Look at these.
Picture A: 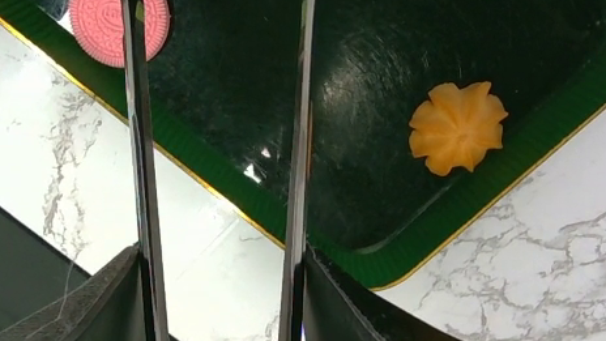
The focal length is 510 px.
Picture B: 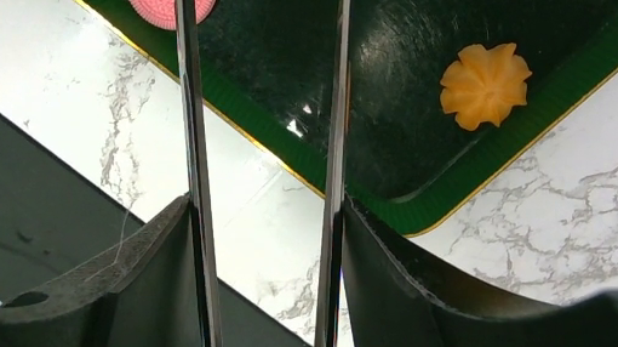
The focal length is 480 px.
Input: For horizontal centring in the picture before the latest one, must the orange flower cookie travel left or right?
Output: Left
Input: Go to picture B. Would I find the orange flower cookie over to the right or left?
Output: Right
